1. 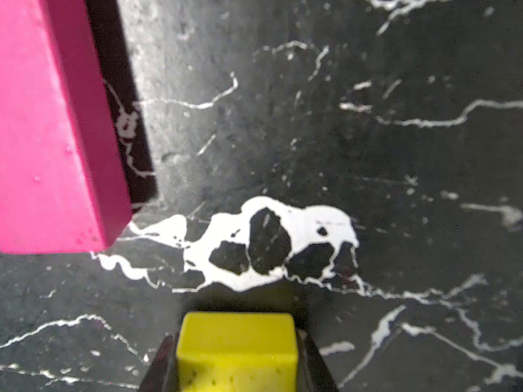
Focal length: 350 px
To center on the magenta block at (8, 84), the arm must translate left.
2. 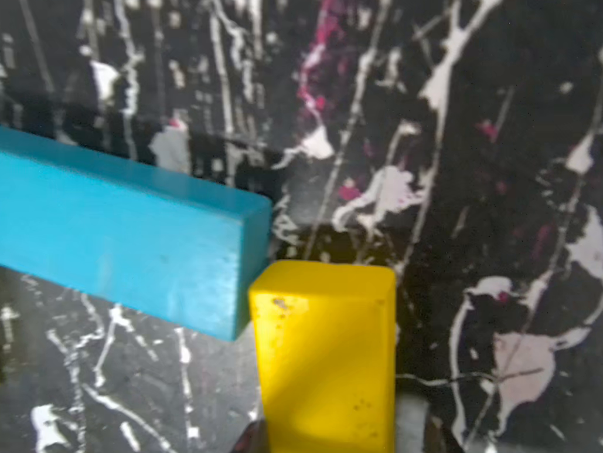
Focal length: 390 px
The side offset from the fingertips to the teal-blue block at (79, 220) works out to 6 centimeters to the left.
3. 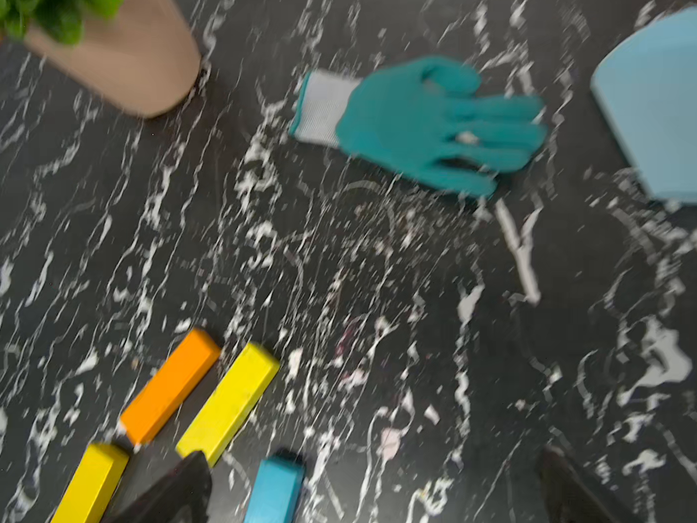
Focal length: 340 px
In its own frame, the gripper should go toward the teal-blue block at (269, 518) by 7 centimeters to the left and 15 centimeters down.
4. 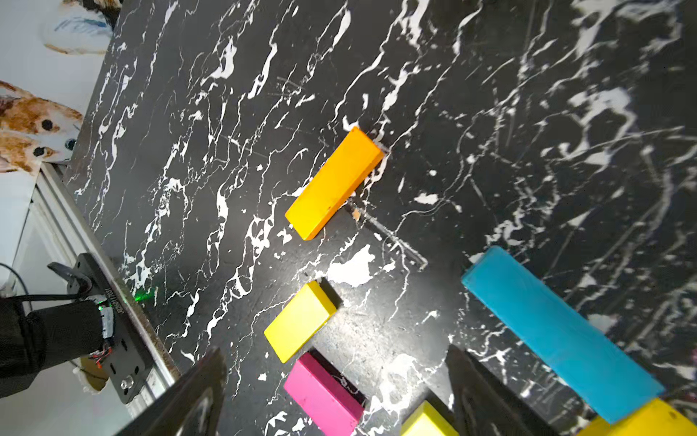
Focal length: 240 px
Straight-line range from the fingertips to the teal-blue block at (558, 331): 12 centimeters.
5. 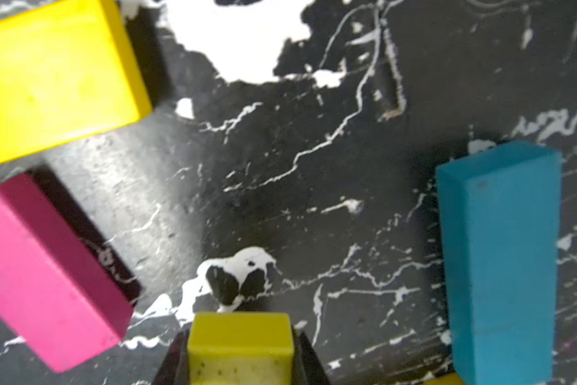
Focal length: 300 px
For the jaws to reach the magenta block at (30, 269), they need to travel 7 centimeters to the left, 2 centimeters up and 1 centimeter forward.
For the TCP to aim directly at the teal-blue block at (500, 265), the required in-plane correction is 8 centimeters to the right and 2 centimeters up.
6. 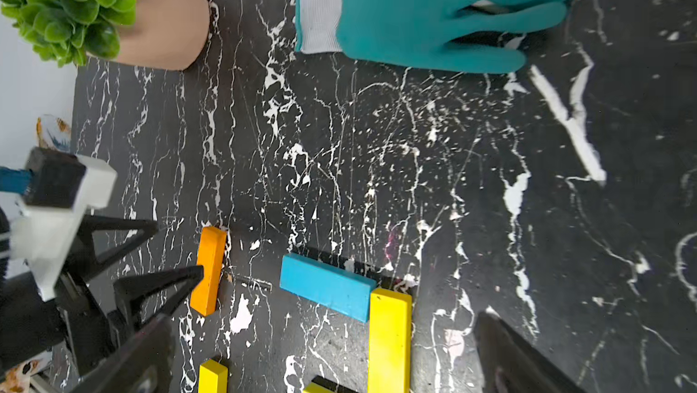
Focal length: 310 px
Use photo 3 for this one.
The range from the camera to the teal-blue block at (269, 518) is 23 centimeters.
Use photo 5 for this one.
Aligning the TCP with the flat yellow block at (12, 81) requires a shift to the left.
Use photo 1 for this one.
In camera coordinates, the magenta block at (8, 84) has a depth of 6 centimeters.
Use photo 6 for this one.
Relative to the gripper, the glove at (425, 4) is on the right.
